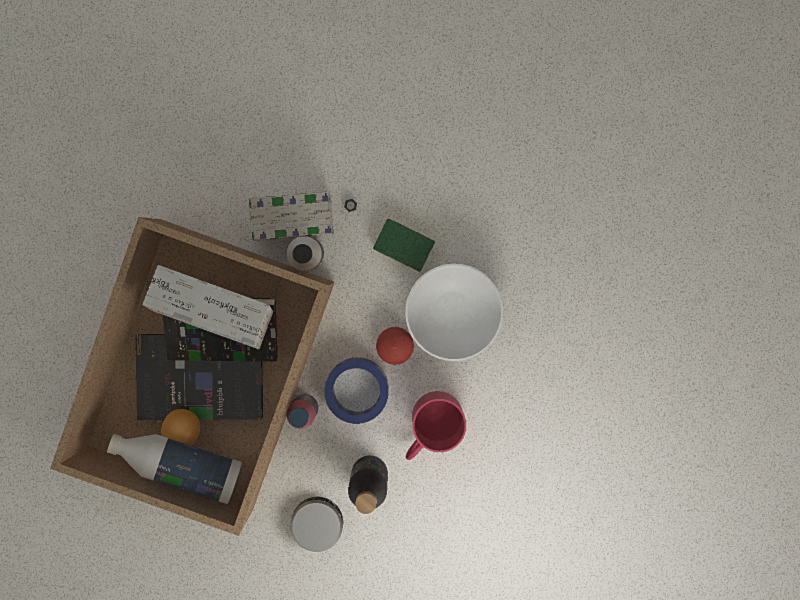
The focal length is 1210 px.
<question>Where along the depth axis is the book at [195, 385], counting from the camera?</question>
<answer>2.0 metres</answer>
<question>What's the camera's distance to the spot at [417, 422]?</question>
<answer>2.0 metres</answer>
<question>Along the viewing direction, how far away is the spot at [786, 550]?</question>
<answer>2.0 metres</answer>
